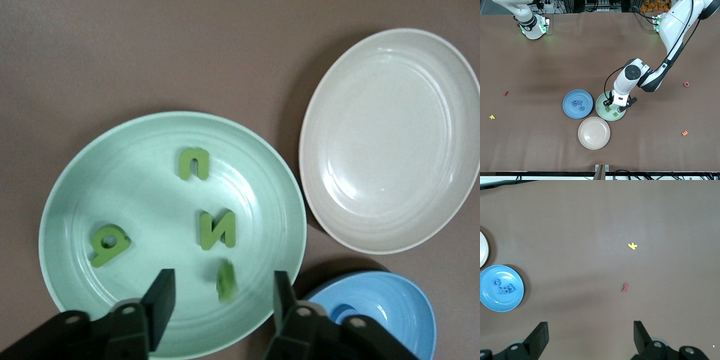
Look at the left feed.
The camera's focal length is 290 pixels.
Q1. Would you say the beige plate at (390, 138) sits under 30 inches away from the camera?
Options: Yes | No
A1. Yes

Q2. Pixel (31, 175) is how far from the camera?
Options: 8.2 inches | 4.6 inches
A2. 8.2 inches

Q3. Is pixel (198, 133) less than 4 inches out from the lens?
Options: No | Yes
A3. No

